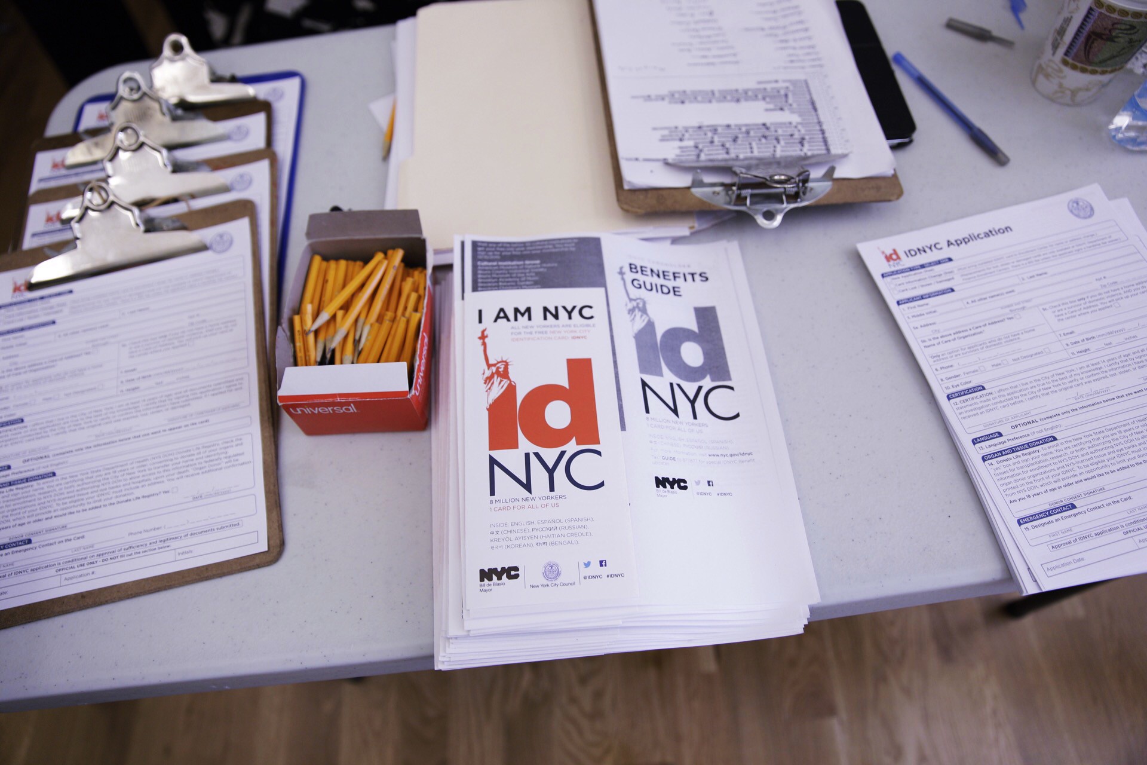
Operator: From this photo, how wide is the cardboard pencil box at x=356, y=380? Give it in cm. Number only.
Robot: 8.8
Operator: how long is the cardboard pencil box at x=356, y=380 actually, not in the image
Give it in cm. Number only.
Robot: 12.9
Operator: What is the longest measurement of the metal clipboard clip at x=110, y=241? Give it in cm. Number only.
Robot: 11.2
